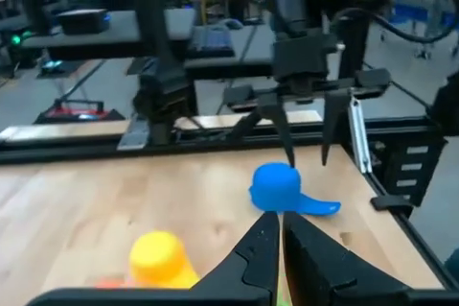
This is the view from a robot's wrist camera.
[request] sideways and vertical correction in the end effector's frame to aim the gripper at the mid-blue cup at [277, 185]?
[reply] right: 0.024 m, down: 0.110 m
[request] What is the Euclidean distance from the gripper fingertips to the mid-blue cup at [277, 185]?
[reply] 0.339 m
